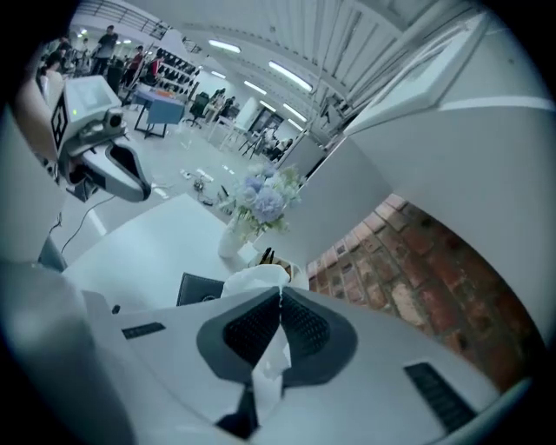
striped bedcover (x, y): striped bedcover not found
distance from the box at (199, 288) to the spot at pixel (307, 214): 35.9 cm
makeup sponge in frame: no
